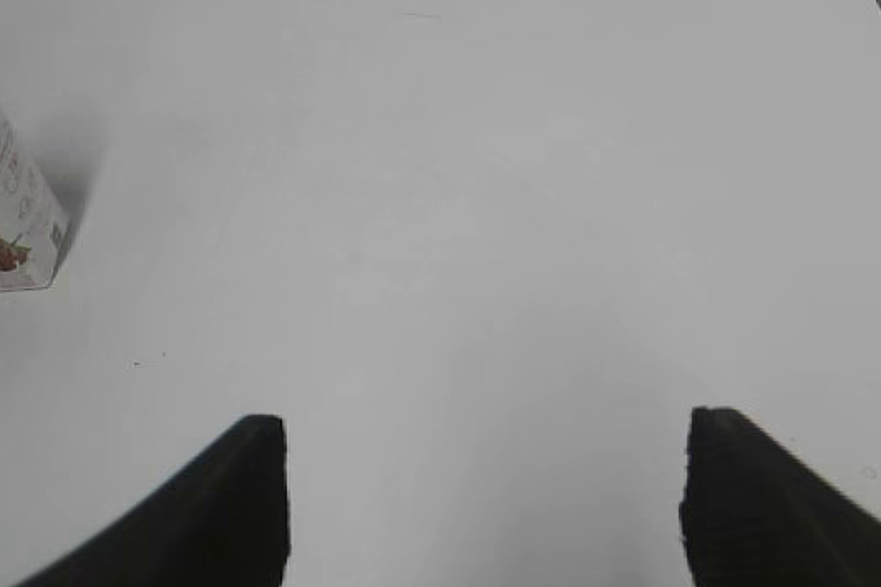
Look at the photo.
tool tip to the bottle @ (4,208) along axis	28.3cm
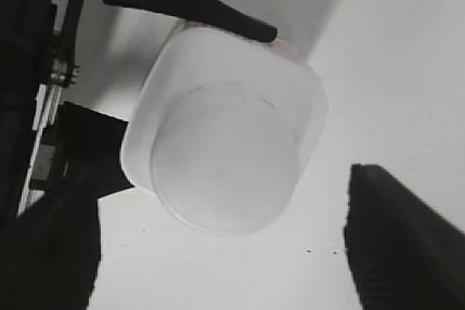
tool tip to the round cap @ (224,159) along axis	1.6cm
